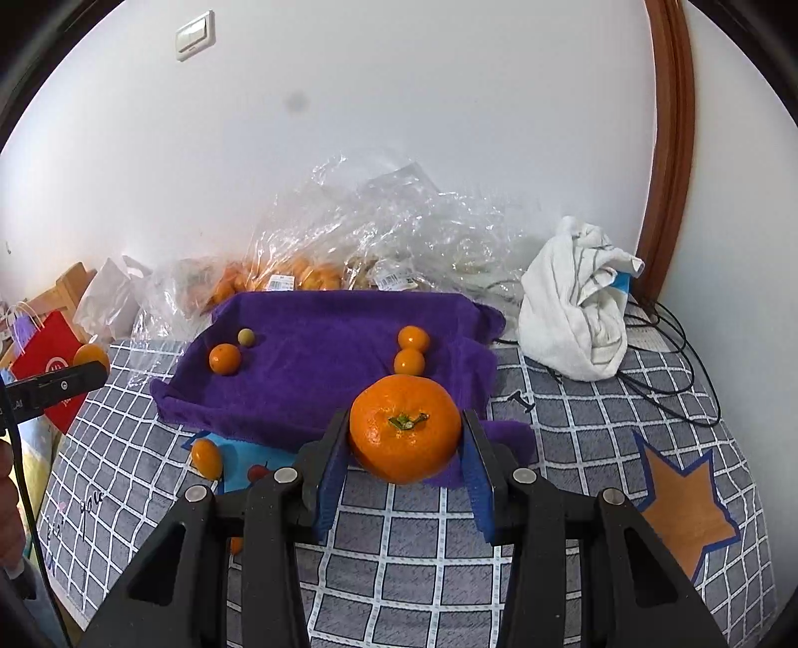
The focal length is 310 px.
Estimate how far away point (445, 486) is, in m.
0.229
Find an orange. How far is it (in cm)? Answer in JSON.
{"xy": [405, 426], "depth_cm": 9.9}
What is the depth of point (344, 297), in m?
0.391
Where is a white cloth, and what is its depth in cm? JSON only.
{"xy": [572, 329], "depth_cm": 27.3}
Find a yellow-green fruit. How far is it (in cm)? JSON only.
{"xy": [245, 336], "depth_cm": 36.0}
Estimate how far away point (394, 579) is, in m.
0.173
